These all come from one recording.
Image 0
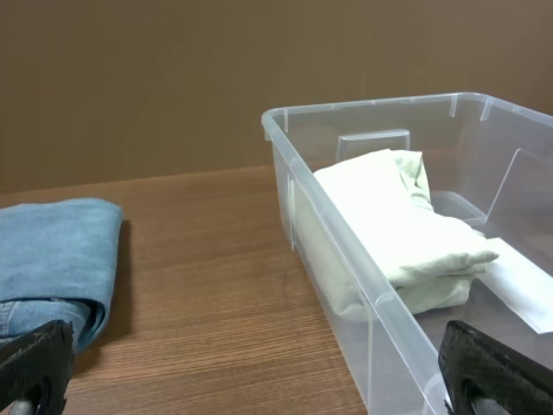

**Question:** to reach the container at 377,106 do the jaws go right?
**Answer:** Yes.

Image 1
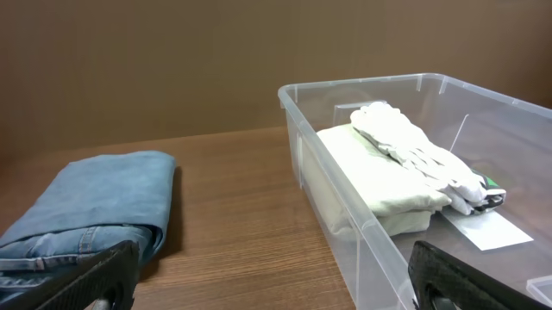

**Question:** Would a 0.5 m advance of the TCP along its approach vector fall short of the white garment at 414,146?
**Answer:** No.

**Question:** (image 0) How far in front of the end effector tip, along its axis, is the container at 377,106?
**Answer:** 0.377 m.

